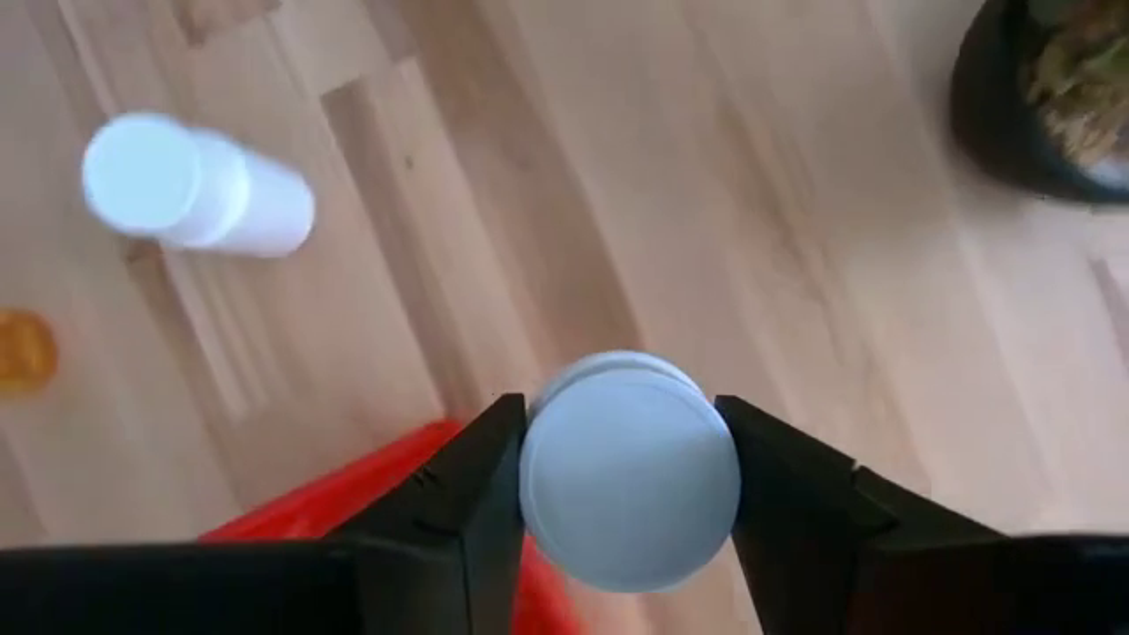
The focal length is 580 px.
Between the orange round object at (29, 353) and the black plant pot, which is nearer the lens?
the black plant pot
